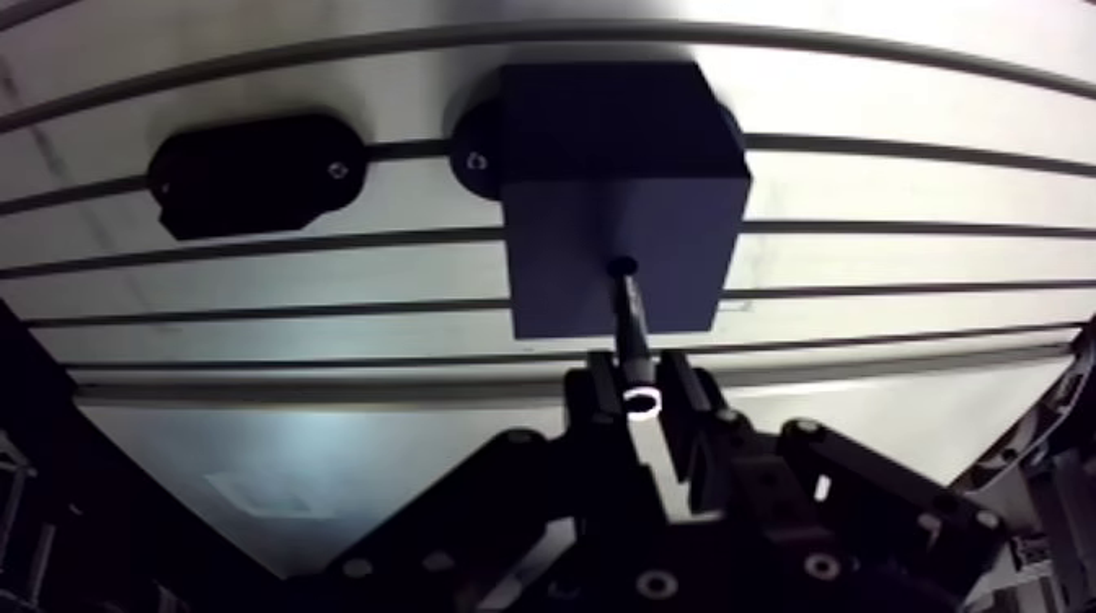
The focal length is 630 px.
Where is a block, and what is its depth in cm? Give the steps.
Pixel: (604, 162)
Endpoints: (501, 202), (747, 191)
Apparent span = sqrt((747 - 501)**2 + (202 - 191)**2) = 246 px
Real span ~ 7.3 cm
Distance from the camera = focal length * real span / apparent span = 630 * 7.3 / 246 = 18.7 cm
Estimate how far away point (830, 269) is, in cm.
30.6
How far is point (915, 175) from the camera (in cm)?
25.3
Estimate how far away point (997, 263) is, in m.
0.300
